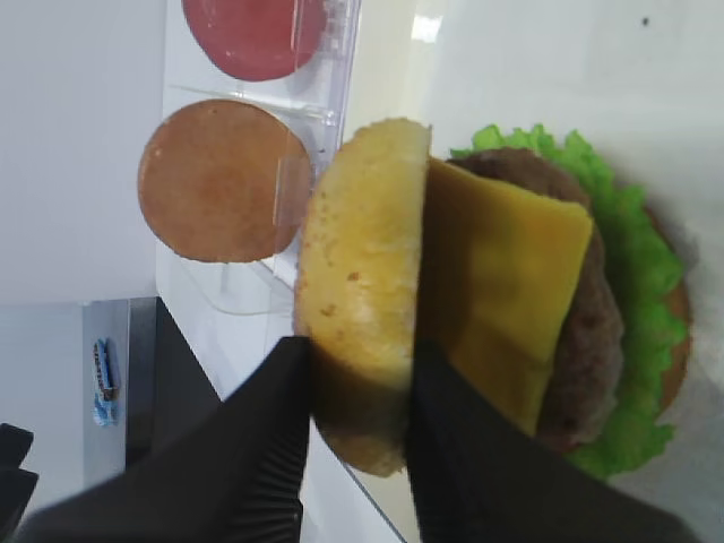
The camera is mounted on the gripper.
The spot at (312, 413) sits 11.8cm from the camera.
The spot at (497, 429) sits 8.1cm from the camera.
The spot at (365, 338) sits 10.4cm from the camera.
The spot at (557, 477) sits 6.8cm from the camera.
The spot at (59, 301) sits 72.2cm from the camera.
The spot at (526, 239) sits 11.1cm from the camera.
